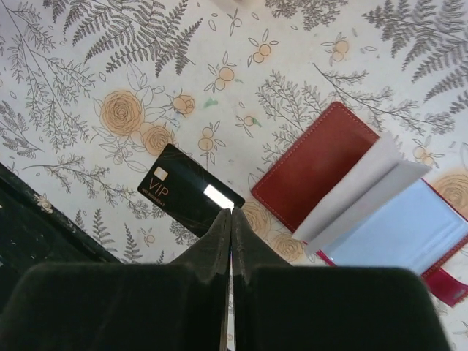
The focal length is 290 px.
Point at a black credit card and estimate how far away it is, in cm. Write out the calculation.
Pixel: (176, 184)
Edge pixels: (172, 216), (207, 171)
Size in pixels = √((207 − 172)² + (216 − 171)²) = 57 px
True size ≈ 5.3 cm
Distance = focal length × true size ÷ size in pixels = 290 × 5.3 ÷ 57 = 27.0 cm
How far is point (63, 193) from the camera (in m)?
0.270
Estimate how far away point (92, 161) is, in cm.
26.3
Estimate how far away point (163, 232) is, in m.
0.264
